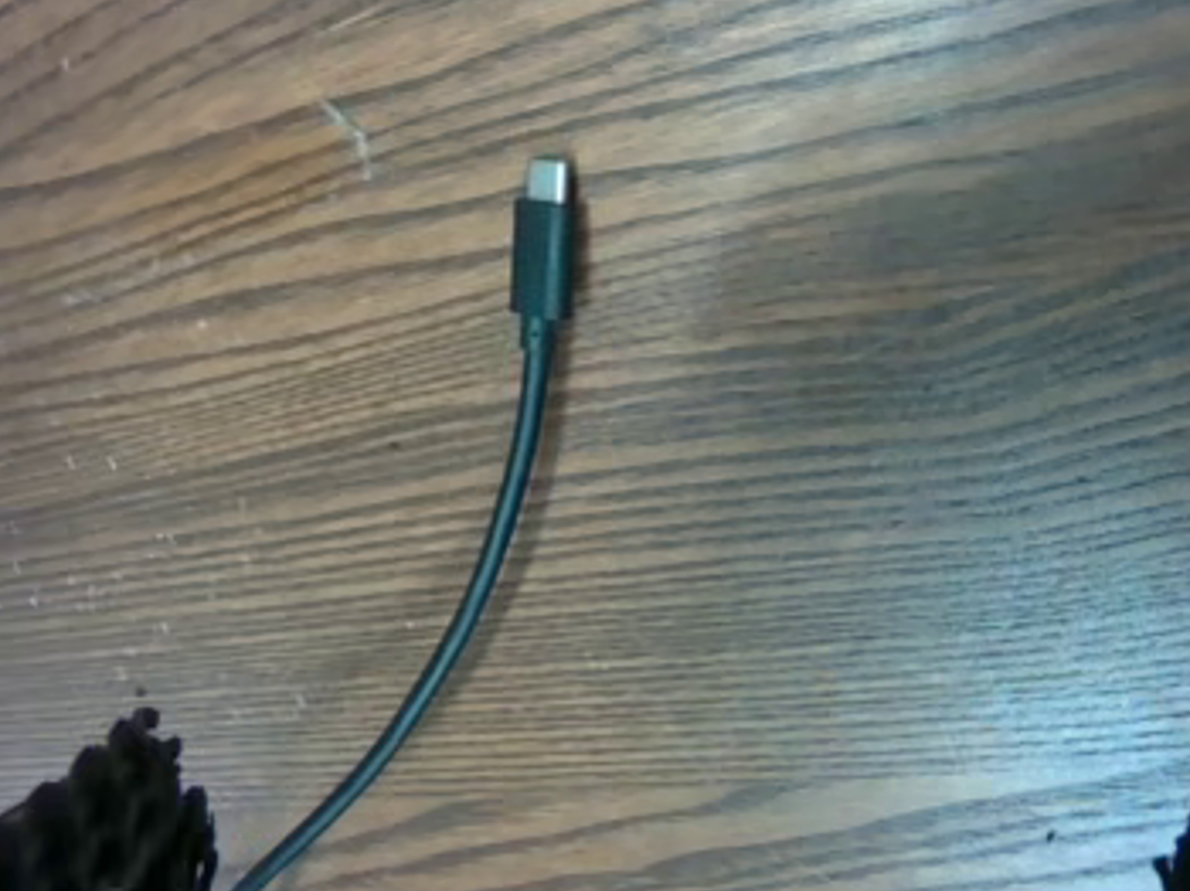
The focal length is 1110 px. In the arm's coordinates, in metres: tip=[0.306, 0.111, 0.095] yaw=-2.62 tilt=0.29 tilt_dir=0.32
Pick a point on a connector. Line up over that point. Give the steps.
Connector: at (542, 253)
Spot straight below the gripper: (887, 402)
Gap right in the image: about -0.059 m
Gap up in the image: about 0.024 m
Image right, in the arm's axes = (cos(yaw), sin(yaw)) = (cos(-2.62), sin(-2.62)) = (-0.867, -0.498)
Image up, in the arm's axes = (-sin(yaw), cos(yaw)) = (0.498, -0.867)
Move = gap right * image right + gap up * image up = -0.059 * (-0.867, -0.498) + 0.024 * (0.498, -0.867) = (0.063, 0.009) m
Target = tip + move = (0.306, 0.111) + (0.063, 0.009) = (0.369, 0.120) m
Distance to move = sqrt(0.063^2 + 0.009^2) = 0.064 m
Lined up already (within 0.02 m)? 0.064 >= 0.02, so no
